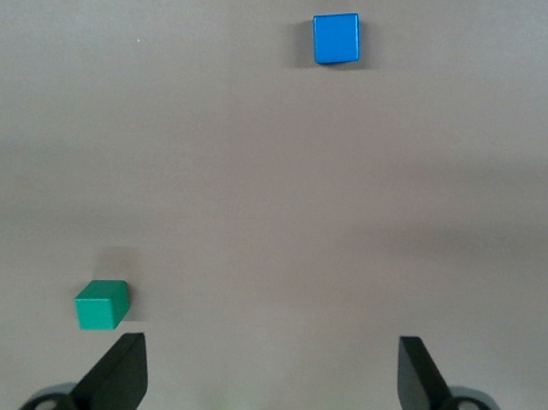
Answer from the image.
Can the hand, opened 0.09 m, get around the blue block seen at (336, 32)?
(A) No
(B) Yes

B

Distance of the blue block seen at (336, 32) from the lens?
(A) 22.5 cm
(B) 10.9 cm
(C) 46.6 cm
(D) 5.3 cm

C

